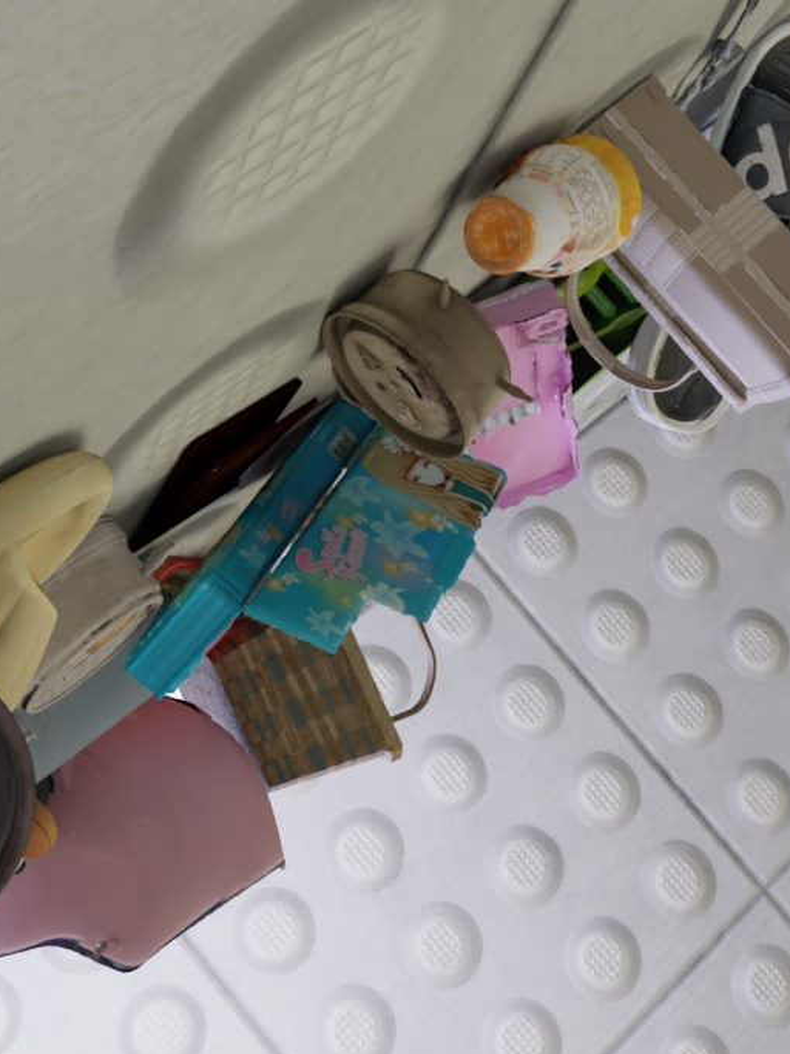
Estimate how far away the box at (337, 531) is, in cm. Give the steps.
Endpoints: (381, 426), (157, 697)
Physical span ≈ 20.0 cm
Span in the image = √((381 − 157)² + (697 − 426)²) = 352 px
Focal length ≈ 1420 px
Depth = focal length × physical span ÷ span in the image = 1420 × 20.0 ÷ 352 = 80.7 cm
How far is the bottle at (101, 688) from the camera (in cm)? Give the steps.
Endpoints: (20, 722), (161, 613)
Physical span ≈ 10.5 cm
Span in the image = √((161 − 20)² + (722 − 613)²) = 178 px
Depth = focal length × physical span ÷ span in the image = 1420 × 10.5 ÷ 178 = 83.8 cm
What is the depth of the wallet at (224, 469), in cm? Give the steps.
Endpoints: (128, 537), (319, 400)
Physical span ≈ 12.8 cm
Span in the image = √((319 − 128)² + (537 − 400)²) = 235 px
Depth = focal length × physical span ÷ span in the image = 1420 × 12.8 ÷ 235 = 77.3 cm
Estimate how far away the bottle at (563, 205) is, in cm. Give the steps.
Endpoints: (468, 212), (640, 212)
Physical span ≈ 8.3 cm
Span in the image = 640 − 468 = 172 px
Depth = focal length × physical span ÷ span in the image = 1420 × 8.3 ÷ 172 = 68.5 cm
